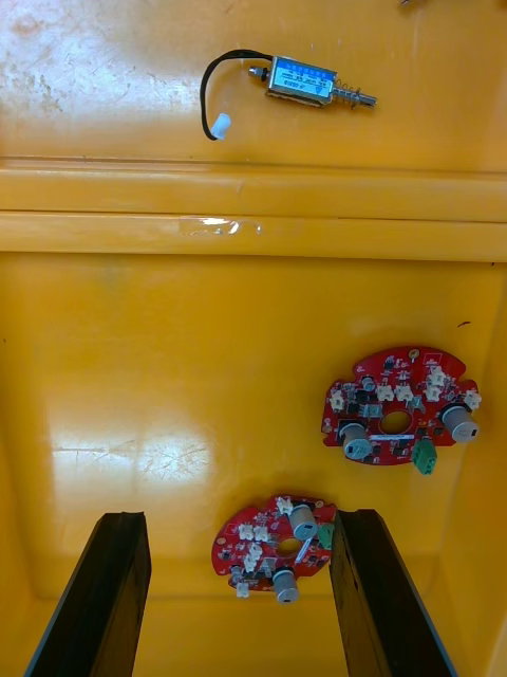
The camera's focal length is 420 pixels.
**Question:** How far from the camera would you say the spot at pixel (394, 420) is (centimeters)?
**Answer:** It's roughly 25.7 cm from the lens.

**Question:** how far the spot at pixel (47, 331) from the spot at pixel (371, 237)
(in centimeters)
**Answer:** About 18.3 cm, straight-line.

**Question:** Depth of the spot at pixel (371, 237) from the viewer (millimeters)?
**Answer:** About 160 mm.

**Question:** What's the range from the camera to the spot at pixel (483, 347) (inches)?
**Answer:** Roughly 9.8 in from the viewpoint.

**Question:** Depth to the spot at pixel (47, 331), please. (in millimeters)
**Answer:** Estimated at 237 mm.

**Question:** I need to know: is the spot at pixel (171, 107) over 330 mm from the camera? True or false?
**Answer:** false

